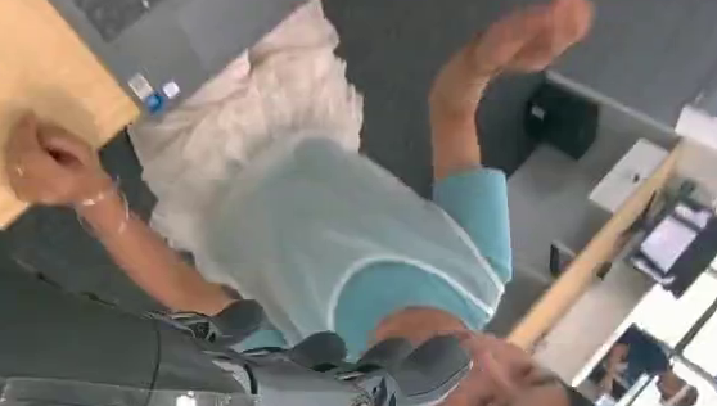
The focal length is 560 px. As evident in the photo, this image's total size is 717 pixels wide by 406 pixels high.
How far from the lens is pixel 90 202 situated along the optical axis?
568 millimetres

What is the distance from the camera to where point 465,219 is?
768 millimetres

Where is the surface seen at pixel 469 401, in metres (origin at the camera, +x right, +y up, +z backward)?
(0.112, -0.203, -0.568)

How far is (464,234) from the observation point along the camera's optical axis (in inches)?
29.75

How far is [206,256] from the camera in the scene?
87.0 centimetres

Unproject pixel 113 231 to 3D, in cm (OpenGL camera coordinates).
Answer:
(-28.2, -3.3, -62.5)

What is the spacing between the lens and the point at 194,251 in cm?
88.8

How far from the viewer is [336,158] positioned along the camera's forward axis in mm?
879

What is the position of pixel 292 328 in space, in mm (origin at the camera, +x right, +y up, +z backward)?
(-90, -169, -746)

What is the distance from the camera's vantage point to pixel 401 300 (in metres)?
0.711

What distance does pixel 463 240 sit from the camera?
74.7cm

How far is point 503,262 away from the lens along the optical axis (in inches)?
30.88
